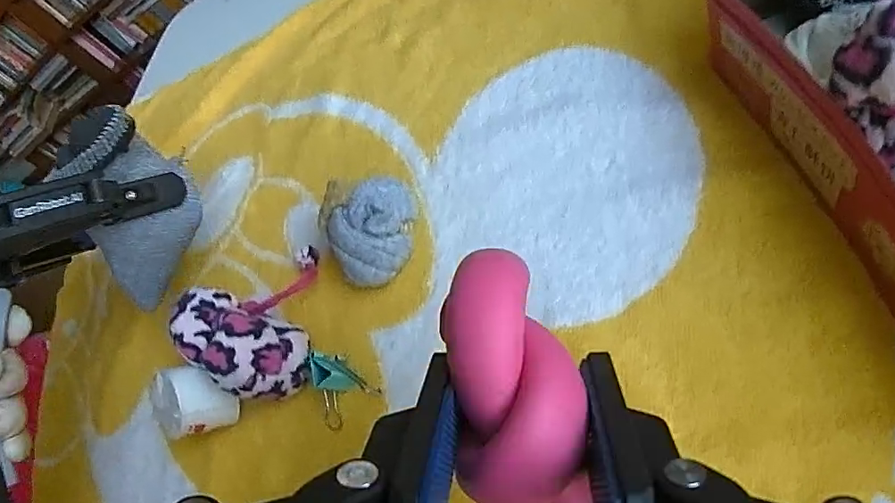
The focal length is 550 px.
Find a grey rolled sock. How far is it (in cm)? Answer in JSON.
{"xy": [373, 227], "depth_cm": 24.4}
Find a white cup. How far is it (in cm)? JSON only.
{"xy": [194, 406], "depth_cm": 22.9}
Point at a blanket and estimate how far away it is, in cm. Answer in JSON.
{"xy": [752, 424], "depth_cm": 18.1}
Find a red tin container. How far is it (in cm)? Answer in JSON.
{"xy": [886, 263], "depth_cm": 16.8}
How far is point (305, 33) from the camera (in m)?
0.401
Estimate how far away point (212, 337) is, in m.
0.227
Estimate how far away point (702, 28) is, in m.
0.267
